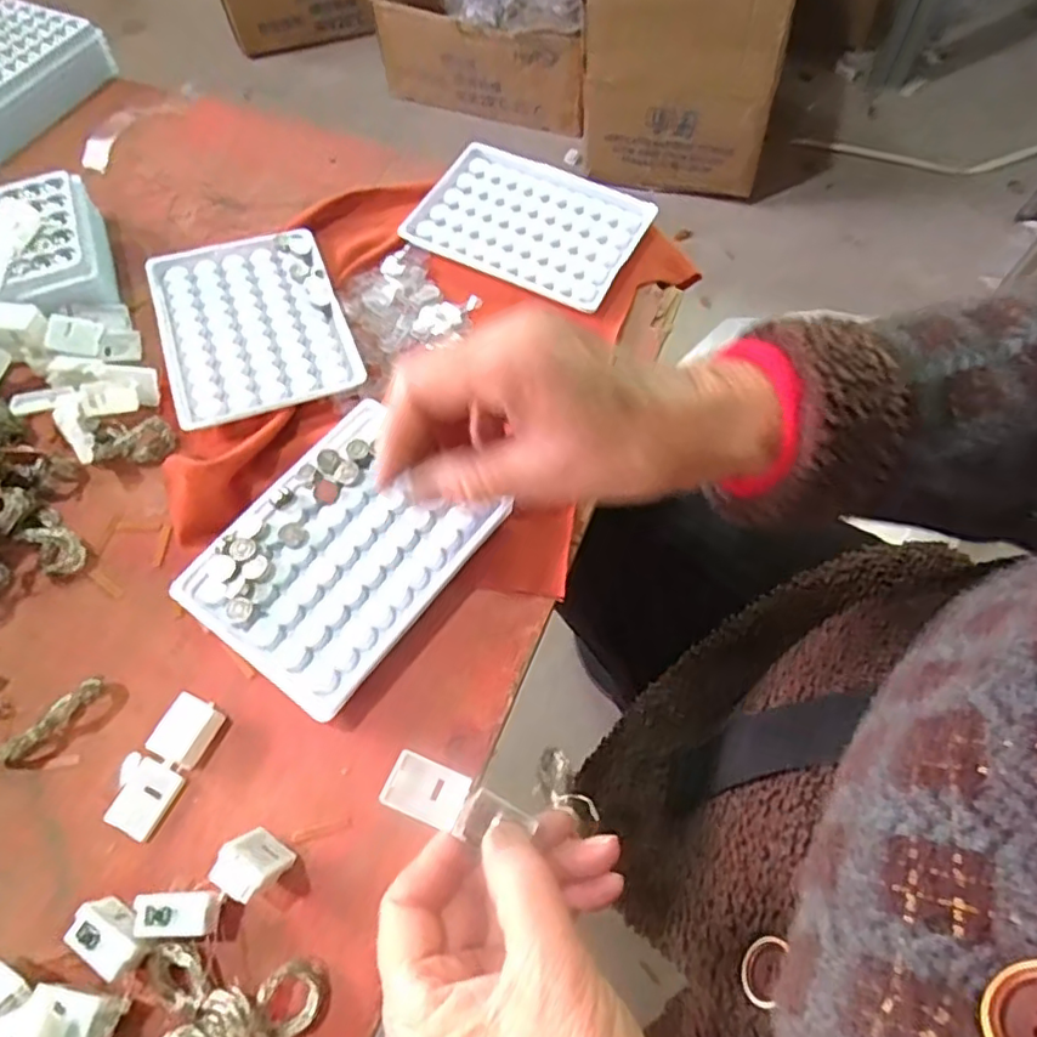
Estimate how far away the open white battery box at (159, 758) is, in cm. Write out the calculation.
Opposite edges: (201, 699), (114, 829)
True size ≈ 6.4 cm
Size in the image = √((201 - 114)² + (829 - 699)²) = 156 px
Focal length ≈ 720 px
Distance = focal length · true size / size in the image = 720 · 6.4 / 156 = 29.5 cm
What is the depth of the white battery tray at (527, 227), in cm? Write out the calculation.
Opposite edges: (434, 185), (626, 262)
True size ≈ 12.4 cm
Size in the image = √((626 - 434)² + (262 - 185)²) = 207 px
Distance = focal length · true size / size in the image = 720 · 12.4 / 207 = 43.1 cm
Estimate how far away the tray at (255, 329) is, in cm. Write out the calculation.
Opposite edges: (160, 346), (341, 307)
True size ≈ 10.1 cm
Size in the image = √((341 - 160)² + (346 - 307)²) = 185 px
Distance = focal length · true size / size in the image = 720 · 10.1 / 185 = 39.3 cm
